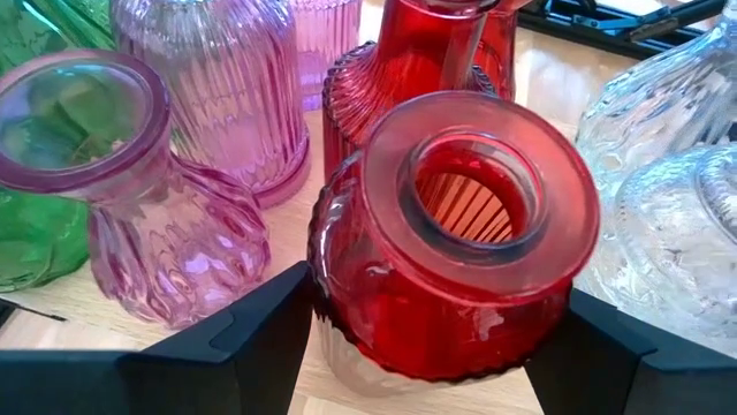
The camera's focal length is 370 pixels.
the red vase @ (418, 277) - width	60 millimeters
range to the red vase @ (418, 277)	62 millimeters
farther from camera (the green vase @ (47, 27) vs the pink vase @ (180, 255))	The green vase
